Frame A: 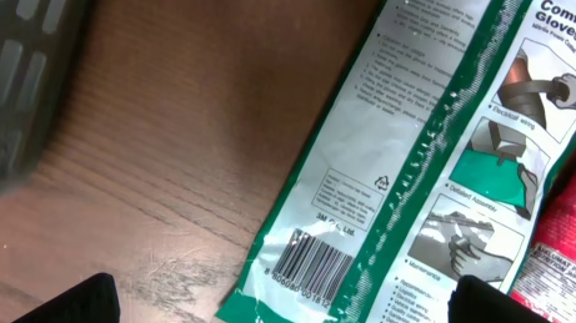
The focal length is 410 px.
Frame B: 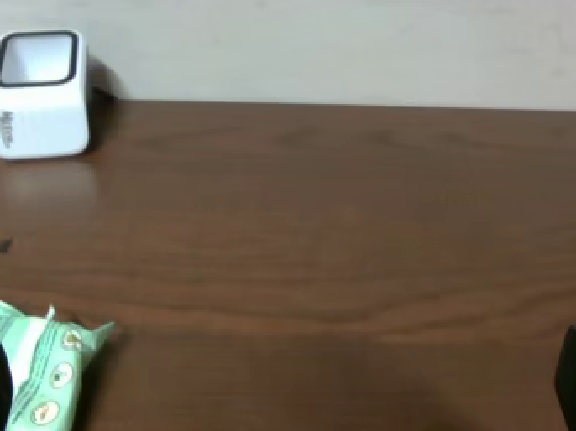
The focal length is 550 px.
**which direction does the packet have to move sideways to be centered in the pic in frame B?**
right

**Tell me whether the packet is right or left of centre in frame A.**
right

